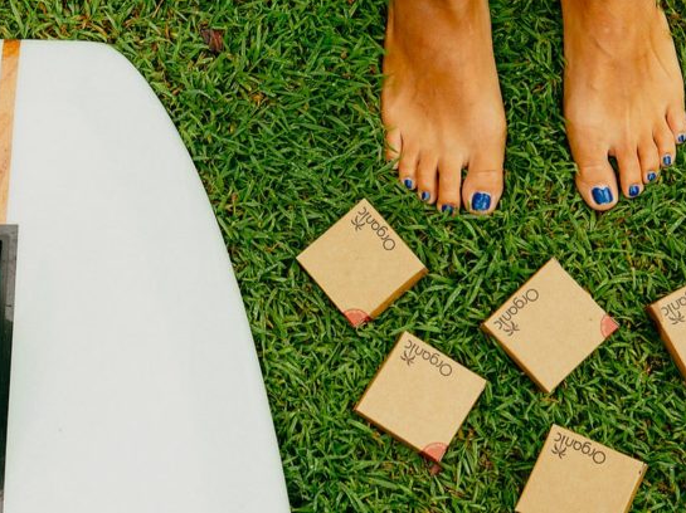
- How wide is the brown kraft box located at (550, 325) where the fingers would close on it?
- Approx. 7.0 cm.
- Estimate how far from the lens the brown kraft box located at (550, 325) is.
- Approx. 88.8 cm.
